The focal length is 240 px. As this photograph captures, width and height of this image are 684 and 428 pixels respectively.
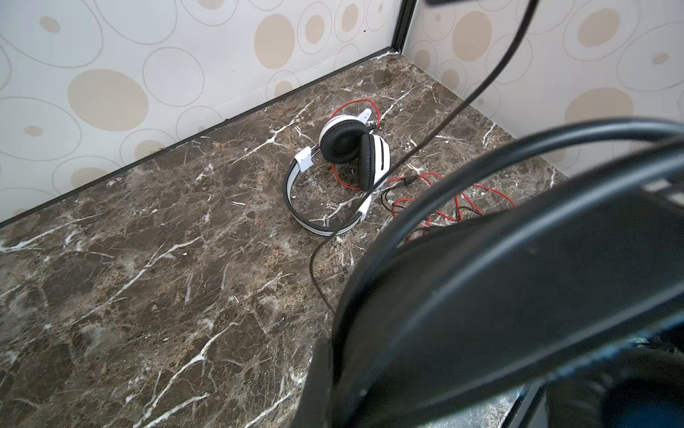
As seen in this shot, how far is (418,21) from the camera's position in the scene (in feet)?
2.348

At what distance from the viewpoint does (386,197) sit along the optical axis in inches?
19.27

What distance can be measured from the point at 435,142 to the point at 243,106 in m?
0.474

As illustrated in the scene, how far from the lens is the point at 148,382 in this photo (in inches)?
12.69

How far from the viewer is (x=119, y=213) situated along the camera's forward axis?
1.399ft

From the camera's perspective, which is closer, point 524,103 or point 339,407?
point 339,407

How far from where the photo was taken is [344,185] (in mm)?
494

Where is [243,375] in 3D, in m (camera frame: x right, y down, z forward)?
(-0.133, 0.212, 0.335)

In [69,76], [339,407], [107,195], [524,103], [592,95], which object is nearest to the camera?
[339,407]

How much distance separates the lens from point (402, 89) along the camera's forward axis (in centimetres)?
65.6

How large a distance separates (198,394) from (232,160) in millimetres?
377

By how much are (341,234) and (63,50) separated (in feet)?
1.590

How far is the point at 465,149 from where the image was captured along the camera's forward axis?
0.573 m

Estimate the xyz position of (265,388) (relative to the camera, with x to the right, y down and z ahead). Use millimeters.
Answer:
(-102, 225, 330)

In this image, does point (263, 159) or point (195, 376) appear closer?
point (195, 376)

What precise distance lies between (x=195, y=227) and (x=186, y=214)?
3.2 centimetres

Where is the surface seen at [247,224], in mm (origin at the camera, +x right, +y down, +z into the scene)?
(-167, 20, 438)

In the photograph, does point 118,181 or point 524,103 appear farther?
point 524,103

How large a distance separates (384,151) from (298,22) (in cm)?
36.5

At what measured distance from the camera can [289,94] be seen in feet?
2.041

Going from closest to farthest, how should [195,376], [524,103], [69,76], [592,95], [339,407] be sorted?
[339,407], [195,376], [69,76], [592,95], [524,103]

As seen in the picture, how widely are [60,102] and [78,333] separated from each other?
13.07 inches

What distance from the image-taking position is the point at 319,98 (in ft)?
1.999
